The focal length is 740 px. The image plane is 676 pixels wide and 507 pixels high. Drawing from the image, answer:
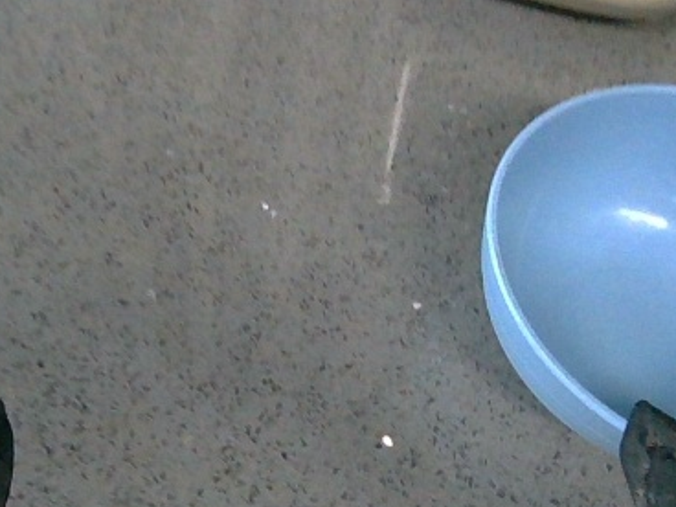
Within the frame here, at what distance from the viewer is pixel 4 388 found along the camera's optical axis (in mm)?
235

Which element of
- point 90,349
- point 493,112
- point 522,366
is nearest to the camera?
point 522,366

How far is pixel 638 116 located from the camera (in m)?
0.272

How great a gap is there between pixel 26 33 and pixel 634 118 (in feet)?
0.851

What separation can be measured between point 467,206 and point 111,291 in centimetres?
14.3

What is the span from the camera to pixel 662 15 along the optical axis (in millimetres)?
358

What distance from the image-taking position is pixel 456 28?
0.358 meters

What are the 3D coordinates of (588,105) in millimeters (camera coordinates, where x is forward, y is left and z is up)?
(262, -84, 50)

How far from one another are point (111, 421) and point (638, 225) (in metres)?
0.208

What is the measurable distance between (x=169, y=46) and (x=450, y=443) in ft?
0.699

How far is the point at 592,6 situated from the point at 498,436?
20.8 cm

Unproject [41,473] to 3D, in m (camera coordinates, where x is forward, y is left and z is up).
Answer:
(0.222, 0.094, -0.070)

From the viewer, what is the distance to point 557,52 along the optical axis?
1.166ft

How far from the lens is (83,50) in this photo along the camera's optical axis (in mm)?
325

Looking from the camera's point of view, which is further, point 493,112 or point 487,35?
point 487,35

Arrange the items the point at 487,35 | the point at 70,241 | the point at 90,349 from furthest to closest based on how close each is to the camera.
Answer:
the point at 487,35
the point at 70,241
the point at 90,349

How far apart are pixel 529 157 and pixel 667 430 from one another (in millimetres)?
168

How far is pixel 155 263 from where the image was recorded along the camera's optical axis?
0.268 meters

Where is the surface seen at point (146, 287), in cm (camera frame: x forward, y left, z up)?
(26.3, 7.0, -1.2)

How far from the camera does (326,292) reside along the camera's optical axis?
27.0 centimetres

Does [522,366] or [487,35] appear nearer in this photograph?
[522,366]

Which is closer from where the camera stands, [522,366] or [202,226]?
[522,366]

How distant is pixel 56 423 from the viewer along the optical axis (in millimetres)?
231
